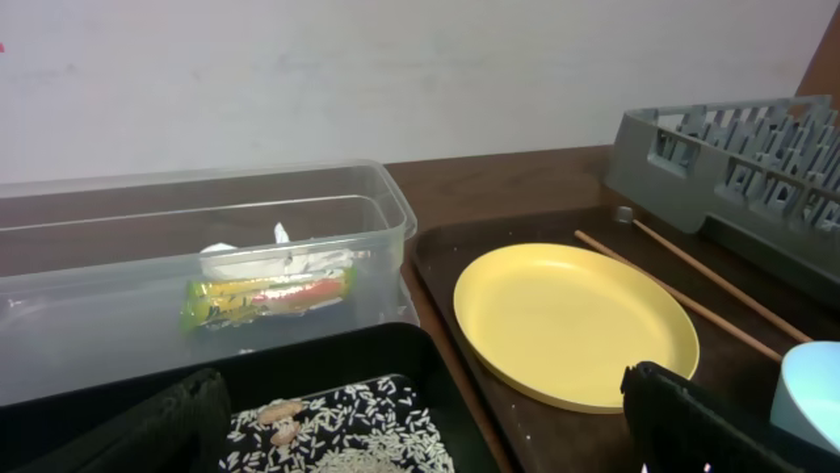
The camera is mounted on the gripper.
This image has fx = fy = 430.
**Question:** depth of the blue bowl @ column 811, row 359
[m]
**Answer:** About 0.275 m

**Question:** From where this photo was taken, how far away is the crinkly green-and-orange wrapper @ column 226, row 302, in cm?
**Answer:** About 25.7 cm

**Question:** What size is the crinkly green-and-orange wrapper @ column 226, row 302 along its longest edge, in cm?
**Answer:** About 9.7 cm

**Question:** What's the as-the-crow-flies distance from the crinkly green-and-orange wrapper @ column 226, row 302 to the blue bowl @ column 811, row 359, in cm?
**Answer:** About 37.5 cm

